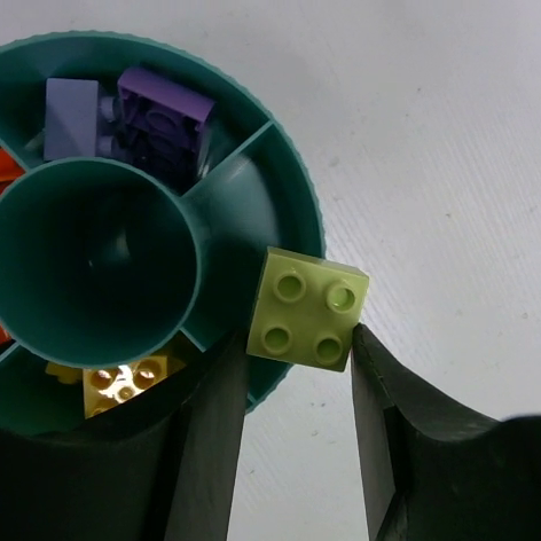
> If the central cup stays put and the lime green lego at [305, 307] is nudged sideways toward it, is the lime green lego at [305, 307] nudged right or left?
left
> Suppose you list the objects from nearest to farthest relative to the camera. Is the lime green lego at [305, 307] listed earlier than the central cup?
yes
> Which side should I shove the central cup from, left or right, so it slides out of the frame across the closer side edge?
right
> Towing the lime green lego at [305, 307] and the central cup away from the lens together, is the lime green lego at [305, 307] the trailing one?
yes
